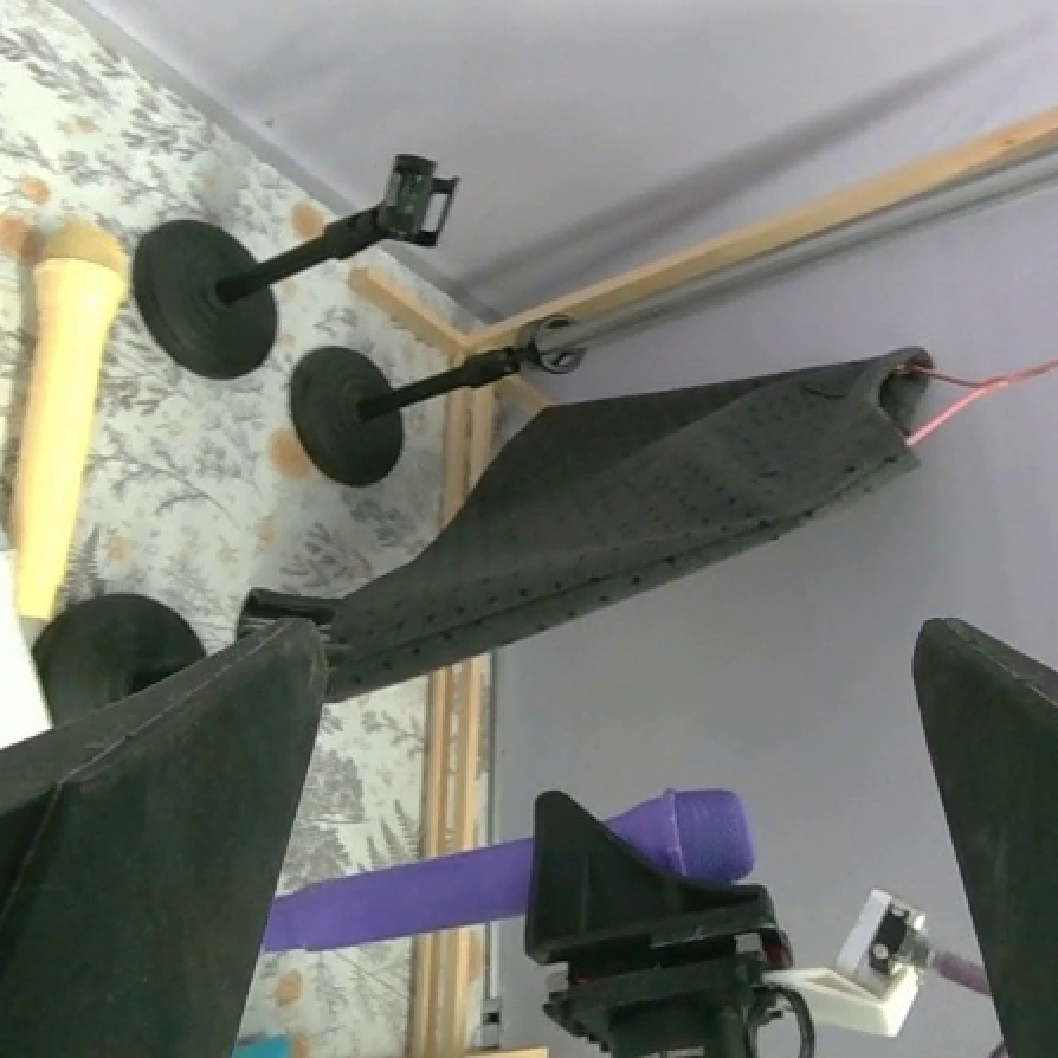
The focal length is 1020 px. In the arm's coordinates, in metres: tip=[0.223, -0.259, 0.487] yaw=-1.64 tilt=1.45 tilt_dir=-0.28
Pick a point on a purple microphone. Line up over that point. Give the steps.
Purple microphone: at (455, 891)
Going straight down, the gripper lands: left of the image
Gap right in the image ~ 0.268 m
Gap up in the image ~ -0.004 m
Image right, in the arm's axes = (cos(yaw), sin(yaw)) = (cos(-1.64), sin(-1.64)) = (-0.069, -0.998)
Image up, in the arm's axes = (-sin(yaw), cos(yaw)) = (0.998, -0.069)
Move = gap right * image right + gap up * image up = 0.268 * (-0.069, -0.998) + (-0.004) * (0.998, -0.069) = (-0.022, -0.267) m
Goal = tip + move = (0.223, -0.259) + (-0.022, -0.267) = (0.201, -0.526) m
Length of the move = sqrt((-0.022)**2 + (-0.267)**2) = 0.268 m
Lined up before moving (within 0.02 m)? 0.268 >= 0.02, so no
